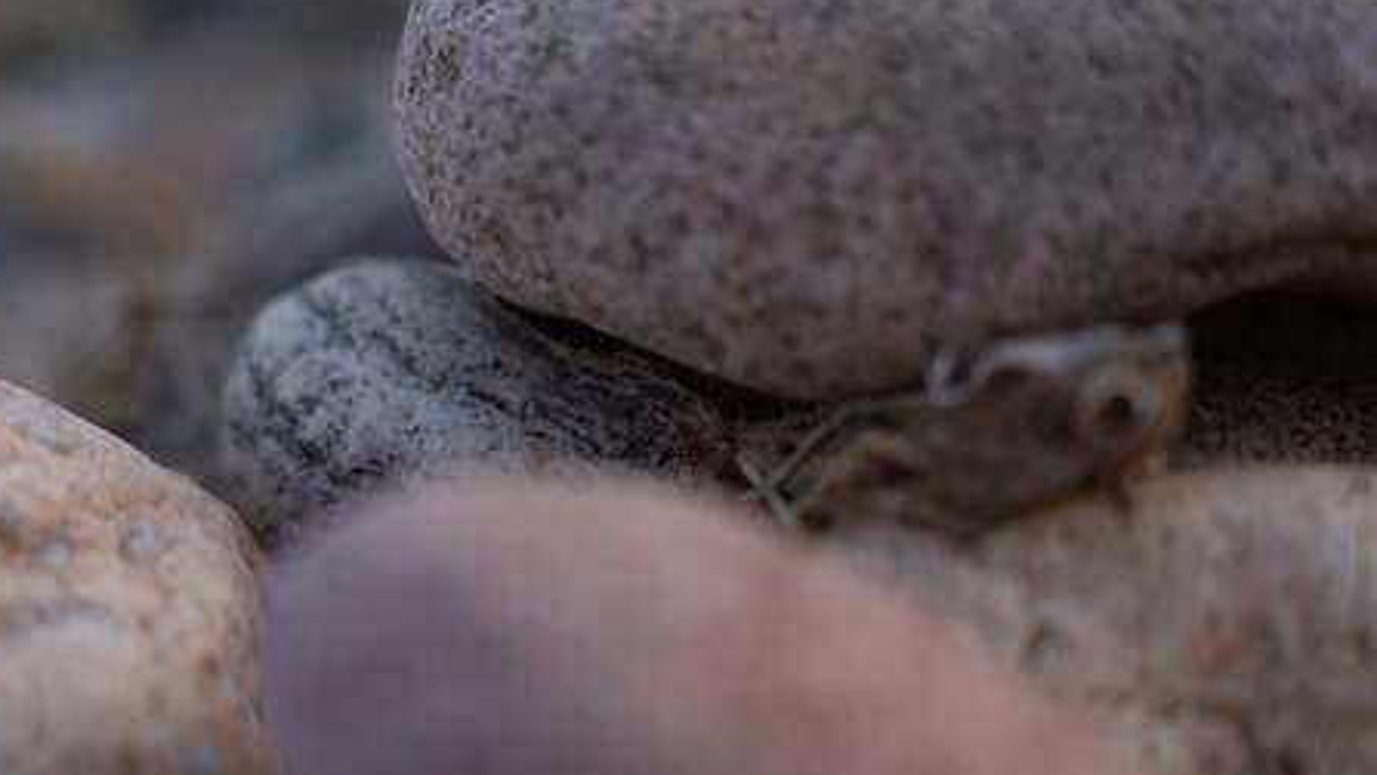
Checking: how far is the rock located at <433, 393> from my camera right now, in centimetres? around 32.1 centimetres
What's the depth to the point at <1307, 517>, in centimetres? around 27.4 centimetres
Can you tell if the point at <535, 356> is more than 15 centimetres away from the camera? yes
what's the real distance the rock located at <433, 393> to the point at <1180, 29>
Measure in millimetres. around 91 millimetres
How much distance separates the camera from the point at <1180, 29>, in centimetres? around 28.2 centimetres
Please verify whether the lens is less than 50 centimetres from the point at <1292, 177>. yes
